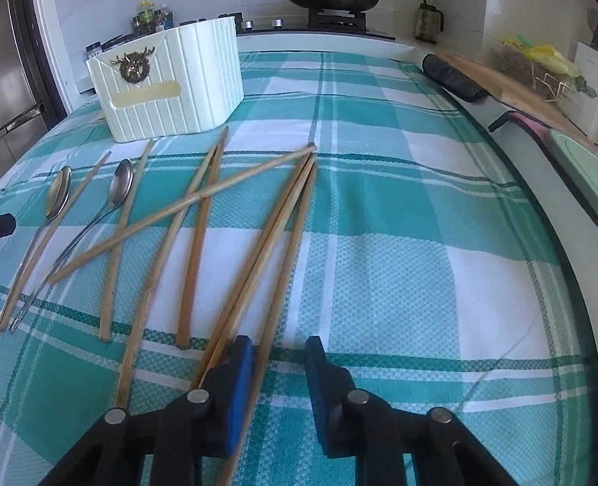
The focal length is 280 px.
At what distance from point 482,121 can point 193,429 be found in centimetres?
41.1

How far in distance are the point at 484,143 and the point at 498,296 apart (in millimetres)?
218

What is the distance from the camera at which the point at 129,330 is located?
0.125 meters

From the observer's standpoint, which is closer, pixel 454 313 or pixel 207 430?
pixel 207 430

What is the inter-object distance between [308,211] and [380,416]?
0.457ft

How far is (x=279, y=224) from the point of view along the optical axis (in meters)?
0.174

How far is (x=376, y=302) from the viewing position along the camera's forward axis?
0.140 meters

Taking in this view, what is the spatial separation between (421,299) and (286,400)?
0.292ft

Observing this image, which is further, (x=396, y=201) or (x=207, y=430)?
(x=396, y=201)

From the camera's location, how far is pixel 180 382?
4.30 inches

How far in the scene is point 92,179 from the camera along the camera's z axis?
229 mm

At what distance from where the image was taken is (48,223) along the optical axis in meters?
0.188

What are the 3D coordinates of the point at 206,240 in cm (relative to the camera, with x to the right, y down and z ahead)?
(-5.8, -0.2, 16.7)

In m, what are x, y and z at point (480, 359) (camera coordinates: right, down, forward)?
(0.098, 0.058, 0.114)

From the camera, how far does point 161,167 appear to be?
0.228m

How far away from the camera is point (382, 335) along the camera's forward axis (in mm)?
127

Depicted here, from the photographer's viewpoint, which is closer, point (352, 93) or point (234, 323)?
point (234, 323)

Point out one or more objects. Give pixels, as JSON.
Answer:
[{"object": "green appliance", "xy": [596, 184]}, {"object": "cutting board", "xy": [502, 80]}]
